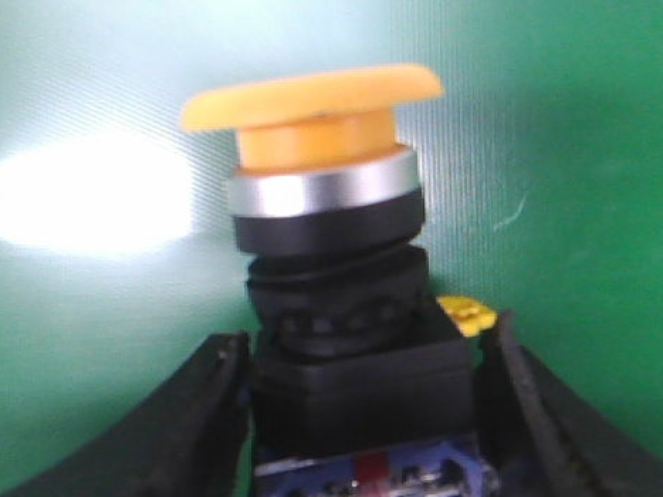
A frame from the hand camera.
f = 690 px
Tell me the distance from the viewpoint to the point at [615, 310]. No need to be exact. Say it as you would aloud. Answer: Fifteen centimetres
Tell me the distance from the viewpoint to the button at [315, 98]. No need to be exact. Say it as you would aloud. Answer: Ten centimetres
Tell me the distance from the viewpoint to the point at [240, 144]. No need to be exact. Say it as you would aloud. Answer: Eleven centimetres
Tell me the distance from the viewpoint to the point at [278, 63]. No need to be exact. Say it as you would aloud. Answer: Fourteen centimetres
Tell me the distance from the viewpoint to the point at [609, 459]. No need to be exact. Say it as you would aloud. Answer: Eight centimetres
Tell me the distance from the viewpoint to the point at [314, 129]. No need to be exact. Say it as you would aloud. Answer: Ten centimetres
